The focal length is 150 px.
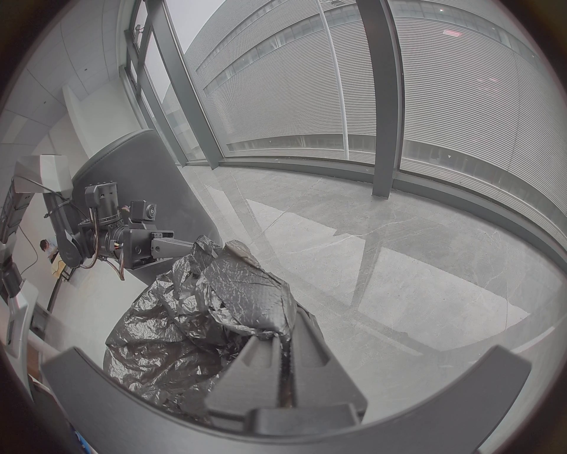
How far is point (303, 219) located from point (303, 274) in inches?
8.17

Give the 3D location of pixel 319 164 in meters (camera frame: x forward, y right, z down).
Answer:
(0.718, 0.180, -0.313)

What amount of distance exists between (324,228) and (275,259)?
7.07 inches

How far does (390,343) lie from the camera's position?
0.211 meters

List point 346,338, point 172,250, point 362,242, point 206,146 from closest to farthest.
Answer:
point 172,250 < point 346,338 < point 362,242 < point 206,146

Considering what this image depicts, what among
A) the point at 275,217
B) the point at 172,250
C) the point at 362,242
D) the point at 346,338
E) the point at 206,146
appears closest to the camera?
the point at 172,250

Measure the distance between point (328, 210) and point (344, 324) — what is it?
366 millimetres

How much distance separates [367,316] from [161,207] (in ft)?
1.675

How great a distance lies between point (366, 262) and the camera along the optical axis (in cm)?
35.1

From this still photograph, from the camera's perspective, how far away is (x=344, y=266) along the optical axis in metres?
0.363

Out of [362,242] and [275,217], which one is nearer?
[362,242]

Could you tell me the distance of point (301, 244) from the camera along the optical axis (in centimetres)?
45.0

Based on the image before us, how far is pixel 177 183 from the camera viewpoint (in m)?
0.339

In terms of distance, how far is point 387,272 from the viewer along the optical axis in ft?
1.034

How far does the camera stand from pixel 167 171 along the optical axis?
31.0cm

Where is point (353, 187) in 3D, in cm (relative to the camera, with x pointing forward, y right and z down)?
(58.8, 29.3, -16.5)

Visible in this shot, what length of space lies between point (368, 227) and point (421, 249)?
0.165m

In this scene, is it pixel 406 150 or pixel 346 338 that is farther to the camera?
pixel 406 150

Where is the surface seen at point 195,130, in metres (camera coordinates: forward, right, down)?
(1.133, -0.796, -0.883)

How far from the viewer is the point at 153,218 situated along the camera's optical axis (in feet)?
0.619

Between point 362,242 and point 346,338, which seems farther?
point 362,242

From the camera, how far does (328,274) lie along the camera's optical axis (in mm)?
361

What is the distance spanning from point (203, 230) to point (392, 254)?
0.530m
